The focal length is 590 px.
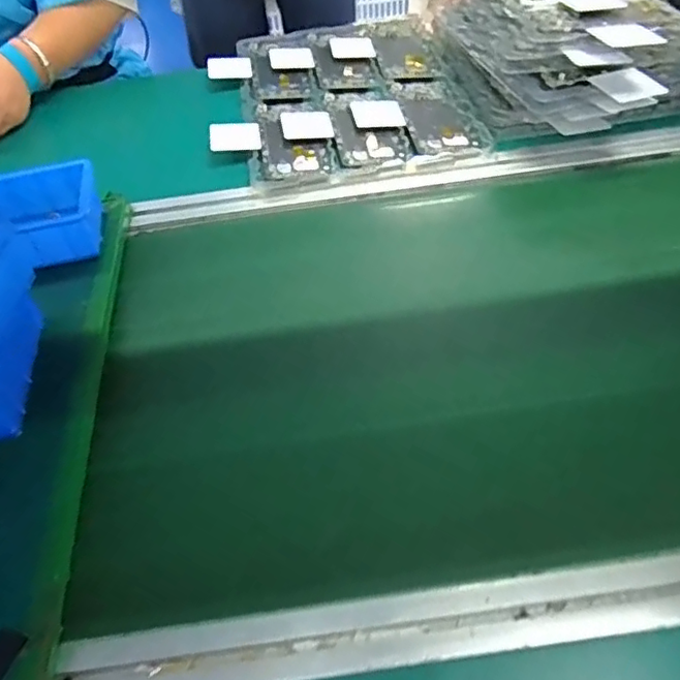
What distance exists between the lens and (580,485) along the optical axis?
1.483ft

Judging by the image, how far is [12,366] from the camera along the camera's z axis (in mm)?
464

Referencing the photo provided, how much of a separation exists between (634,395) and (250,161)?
467 millimetres

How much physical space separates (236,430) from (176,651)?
15.7cm

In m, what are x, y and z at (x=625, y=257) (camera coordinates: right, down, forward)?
(0.276, -0.079, 0.570)

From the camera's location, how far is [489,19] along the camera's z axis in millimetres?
660

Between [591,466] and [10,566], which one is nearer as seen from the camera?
[10,566]

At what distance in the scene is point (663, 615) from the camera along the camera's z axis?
37.0 cm

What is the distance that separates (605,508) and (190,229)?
19.11 inches

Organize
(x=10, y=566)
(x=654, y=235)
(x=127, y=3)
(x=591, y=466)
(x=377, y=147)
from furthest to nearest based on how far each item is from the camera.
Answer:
(x=127, y=3) > (x=377, y=147) > (x=654, y=235) > (x=591, y=466) > (x=10, y=566)

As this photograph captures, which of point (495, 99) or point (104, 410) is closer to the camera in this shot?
point (104, 410)

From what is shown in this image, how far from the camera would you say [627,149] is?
2.180 feet

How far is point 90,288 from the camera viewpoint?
1.841 ft

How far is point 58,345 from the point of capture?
512 mm

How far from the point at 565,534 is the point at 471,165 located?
398 millimetres

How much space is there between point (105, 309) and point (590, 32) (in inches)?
21.29

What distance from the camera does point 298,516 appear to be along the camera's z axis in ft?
1.427

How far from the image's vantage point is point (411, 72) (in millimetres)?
773

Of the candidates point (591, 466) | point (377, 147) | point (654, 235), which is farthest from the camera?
point (377, 147)

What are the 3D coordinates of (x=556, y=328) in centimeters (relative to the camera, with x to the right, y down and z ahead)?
(17.8, -1.0, 48.5)

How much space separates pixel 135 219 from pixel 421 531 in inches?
17.46

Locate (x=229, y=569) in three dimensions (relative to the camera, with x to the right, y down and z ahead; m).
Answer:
(-0.076, 0.159, 0.408)

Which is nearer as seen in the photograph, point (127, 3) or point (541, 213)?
point (541, 213)
